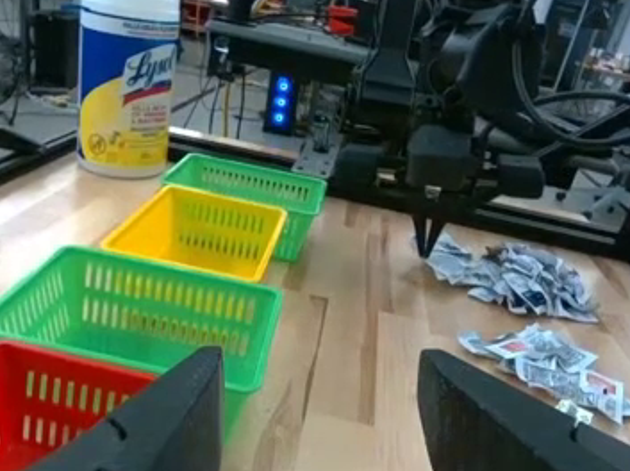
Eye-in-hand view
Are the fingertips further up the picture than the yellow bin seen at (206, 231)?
No.

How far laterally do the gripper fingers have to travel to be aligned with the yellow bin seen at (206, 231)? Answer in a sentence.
Lining my fingers up with the yellow bin takes a sideways move of 6.9 cm to the left.

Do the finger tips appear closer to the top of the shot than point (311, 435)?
Yes.

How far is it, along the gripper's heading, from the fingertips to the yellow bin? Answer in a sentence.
Counting only the direction the gripper points, the yellow bin is ahead of the jaw tips by 38.4 cm.

